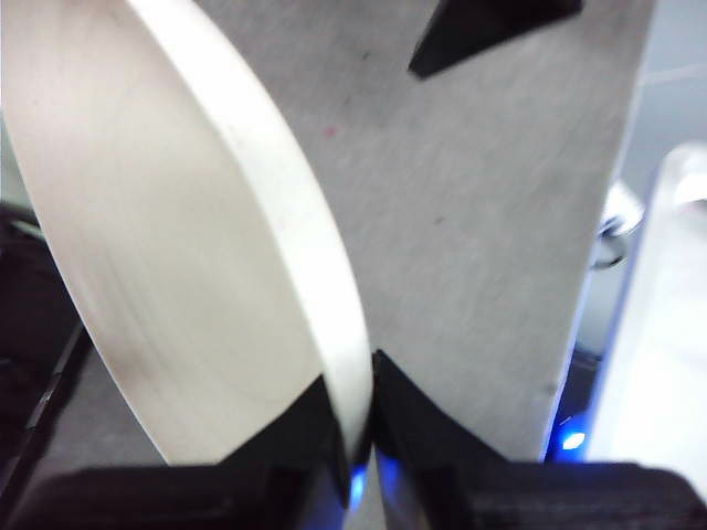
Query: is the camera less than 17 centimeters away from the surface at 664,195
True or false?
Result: False
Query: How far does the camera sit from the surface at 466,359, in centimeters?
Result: About 39.8 centimeters from the camera.
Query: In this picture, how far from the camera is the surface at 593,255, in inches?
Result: Roughly 16.4 inches.
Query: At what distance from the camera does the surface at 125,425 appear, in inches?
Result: The camera is 16.1 inches from the surface at 125,425.
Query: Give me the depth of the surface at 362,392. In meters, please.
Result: Roughly 0.103 meters.
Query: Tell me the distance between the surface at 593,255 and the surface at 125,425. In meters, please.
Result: 0.408 meters
